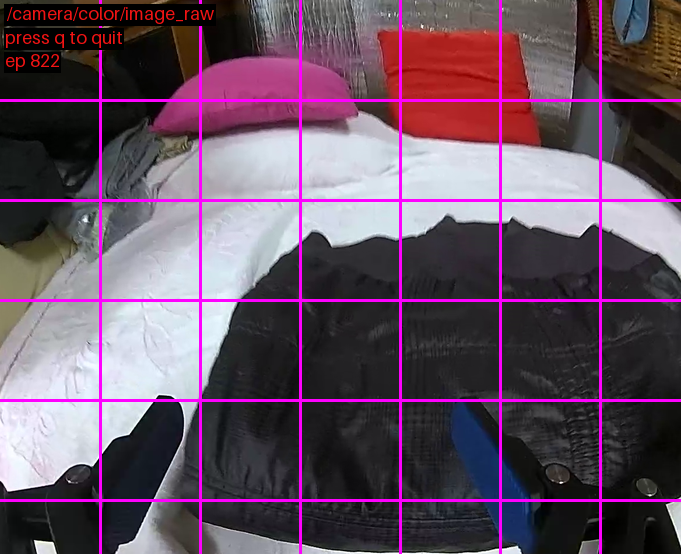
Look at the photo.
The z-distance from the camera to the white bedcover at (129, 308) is 40.5cm.
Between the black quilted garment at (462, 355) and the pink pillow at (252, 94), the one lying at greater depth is the pink pillow.
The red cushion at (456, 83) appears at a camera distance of 81.4cm.
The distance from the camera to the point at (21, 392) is 30.6cm.
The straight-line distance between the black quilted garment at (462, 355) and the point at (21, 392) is 50.4cm.
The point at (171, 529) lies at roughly 18.8cm from the camera.
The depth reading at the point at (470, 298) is 27.6cm.
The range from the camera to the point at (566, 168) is 63.6cm.
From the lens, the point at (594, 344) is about 21.8cm away.
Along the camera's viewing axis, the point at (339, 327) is 28.2cm out.
